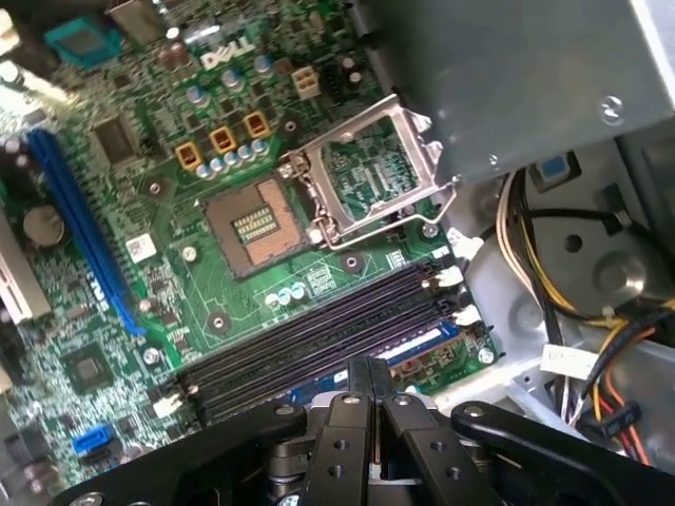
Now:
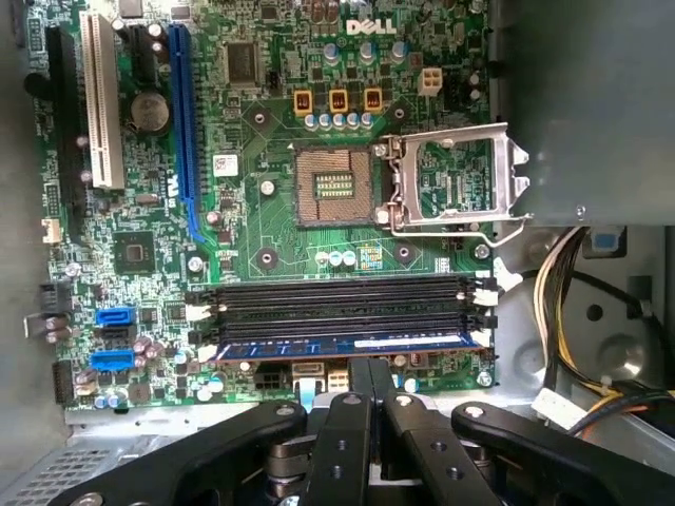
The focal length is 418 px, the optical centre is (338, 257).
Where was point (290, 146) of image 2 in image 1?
[196, 202]
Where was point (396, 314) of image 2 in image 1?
[369, 327]
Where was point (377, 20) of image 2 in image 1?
[230, 43]
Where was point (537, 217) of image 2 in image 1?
[464, 177]
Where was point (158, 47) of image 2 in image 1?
[24, 161]
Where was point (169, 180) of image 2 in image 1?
[92, 284]
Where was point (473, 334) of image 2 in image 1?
[452, 318]
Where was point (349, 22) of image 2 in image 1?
[204, 57]
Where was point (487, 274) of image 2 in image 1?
[445, 250]
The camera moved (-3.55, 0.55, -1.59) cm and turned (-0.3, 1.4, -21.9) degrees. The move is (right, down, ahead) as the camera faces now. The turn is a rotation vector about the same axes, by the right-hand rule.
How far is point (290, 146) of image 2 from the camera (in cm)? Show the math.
Same point in image 1: (196, 202)
Lens distortion: small
With the camera's turn undone = (196, 202) rotated by (0.3, -1.4, 21.9) degrees = (216, 148)
Parallax in x = 216 - 290 = -74 px
Pixels from centre = 216 - 338 = -122 px
Depth = (focal length × move right - pixels from centre × move ahead) / parallax = (418 × (-3.55) - (-122) × (-1.59)) / (-74) = (-1483.9 - 193.98) / (-74) = -1677.88 / (-74) = 22.7 cm
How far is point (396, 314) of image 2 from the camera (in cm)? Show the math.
Same point in image 1: (369, 327)
Lens distortion: small
With the camera's turn undone = (369, 327) rotated by (0.3, -1.4, 21.9) degrees = (331, 329)
Parallax in x = 331 - 396 = -65 px
Pixels from centre = 331 - 338 = -7 px
Depth = (focal length × move right - pixels from centre × move ahead) / parallax = (418 × (-3.55) - (-7) × (-1.59)) / (-65) = (-1483.9 - 11.13) / (-65) = -1495.03 / (-65) = 23.0 cm
